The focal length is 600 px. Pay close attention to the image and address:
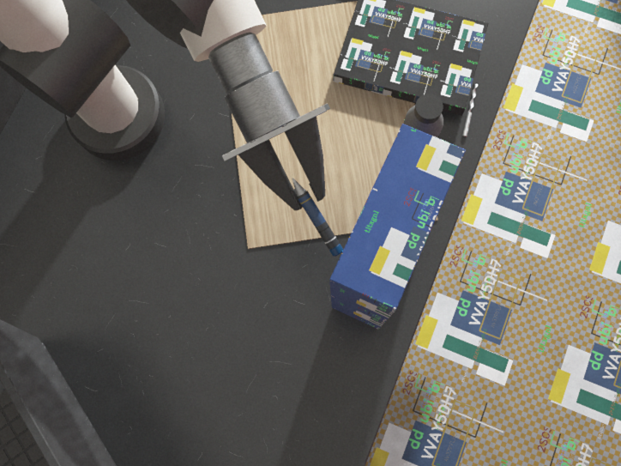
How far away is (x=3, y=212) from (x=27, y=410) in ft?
1.163

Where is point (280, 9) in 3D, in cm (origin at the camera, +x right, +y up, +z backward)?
(-4.1, 31.5, -84.4)

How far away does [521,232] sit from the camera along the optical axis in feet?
4.530

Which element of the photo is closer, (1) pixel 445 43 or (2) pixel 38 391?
(2) pixel 38 391

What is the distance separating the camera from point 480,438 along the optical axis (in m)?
1.282

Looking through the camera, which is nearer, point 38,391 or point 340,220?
point 38,391

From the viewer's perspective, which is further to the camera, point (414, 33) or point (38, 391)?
point (414, 33)

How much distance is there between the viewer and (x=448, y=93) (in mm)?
778

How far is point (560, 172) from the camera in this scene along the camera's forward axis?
1.410 metres

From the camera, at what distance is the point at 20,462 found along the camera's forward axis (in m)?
0.706

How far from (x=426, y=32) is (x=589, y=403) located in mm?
919

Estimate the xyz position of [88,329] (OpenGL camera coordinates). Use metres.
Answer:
(-0.276, -0.121, -0.751)

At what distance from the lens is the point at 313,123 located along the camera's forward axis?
54.2cm

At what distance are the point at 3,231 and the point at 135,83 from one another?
0.846ft

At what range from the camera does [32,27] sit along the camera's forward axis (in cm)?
57.8

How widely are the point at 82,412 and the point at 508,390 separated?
922mm

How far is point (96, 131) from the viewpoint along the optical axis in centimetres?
77.4
